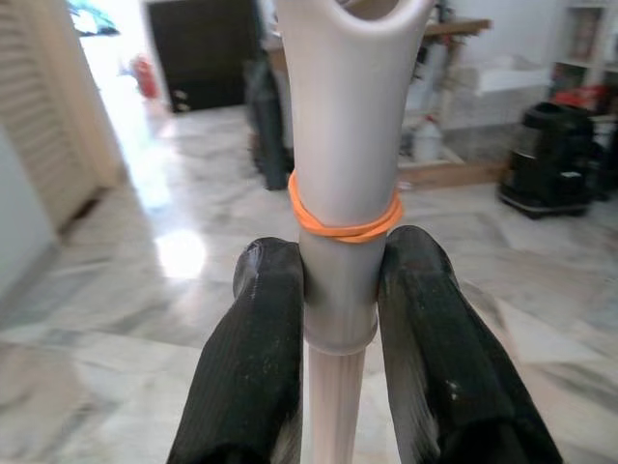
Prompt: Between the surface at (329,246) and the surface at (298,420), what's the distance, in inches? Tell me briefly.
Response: Somewhere around 1.3 inches.

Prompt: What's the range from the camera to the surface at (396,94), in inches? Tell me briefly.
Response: Approximately 2.6 inches.

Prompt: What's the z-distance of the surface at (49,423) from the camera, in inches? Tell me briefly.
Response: It's 36.7 inches away.

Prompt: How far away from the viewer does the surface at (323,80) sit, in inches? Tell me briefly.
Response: It's 2.5 inches away.

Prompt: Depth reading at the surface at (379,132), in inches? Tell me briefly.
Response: Looks like 2.7 inches.

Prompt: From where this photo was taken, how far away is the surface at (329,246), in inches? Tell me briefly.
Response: Depth: 3.2 inches.

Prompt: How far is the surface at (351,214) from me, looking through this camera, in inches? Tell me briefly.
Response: Its depth is about 3.0 inches.

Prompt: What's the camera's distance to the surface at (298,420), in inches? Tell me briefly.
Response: 2.5 inches, roughly.

